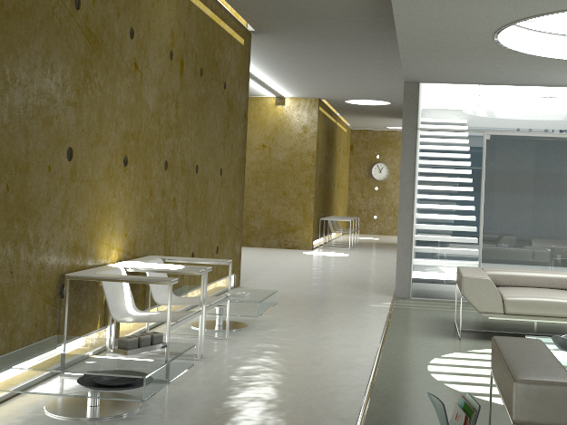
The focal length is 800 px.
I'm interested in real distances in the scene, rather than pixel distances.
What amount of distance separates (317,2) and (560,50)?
8.44ft

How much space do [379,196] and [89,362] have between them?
21005 mm

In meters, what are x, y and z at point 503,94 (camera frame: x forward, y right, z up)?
(9.73, 2.72, 1.46)

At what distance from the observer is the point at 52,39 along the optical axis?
5025mm

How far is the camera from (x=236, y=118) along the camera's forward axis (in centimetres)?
992

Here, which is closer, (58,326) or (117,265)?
(58,326)

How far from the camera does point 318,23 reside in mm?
9567

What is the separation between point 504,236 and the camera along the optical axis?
9733mm

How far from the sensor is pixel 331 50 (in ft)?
37.3

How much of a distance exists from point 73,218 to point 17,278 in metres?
0.79

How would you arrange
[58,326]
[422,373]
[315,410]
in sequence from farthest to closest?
[422,373]
[58,326]
[315,410]

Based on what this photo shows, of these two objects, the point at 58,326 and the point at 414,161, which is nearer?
the point at 58,326

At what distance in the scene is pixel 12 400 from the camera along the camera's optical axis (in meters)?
4.77

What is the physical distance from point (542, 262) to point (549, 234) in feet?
1.16

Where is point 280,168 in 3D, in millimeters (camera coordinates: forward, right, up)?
(17473, -54, 968)

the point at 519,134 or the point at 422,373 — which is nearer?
the point at 422,373

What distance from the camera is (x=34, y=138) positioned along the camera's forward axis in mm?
4891

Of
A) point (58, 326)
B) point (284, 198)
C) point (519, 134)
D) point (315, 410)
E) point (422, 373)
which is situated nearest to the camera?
point (315, 410)

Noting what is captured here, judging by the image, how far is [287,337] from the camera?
703cm

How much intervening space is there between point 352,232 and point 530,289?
11.1 metres

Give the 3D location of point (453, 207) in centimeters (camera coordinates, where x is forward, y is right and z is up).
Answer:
(987, 210, 7)

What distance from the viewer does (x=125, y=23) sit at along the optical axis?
6188mm

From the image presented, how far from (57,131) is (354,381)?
2.54 m
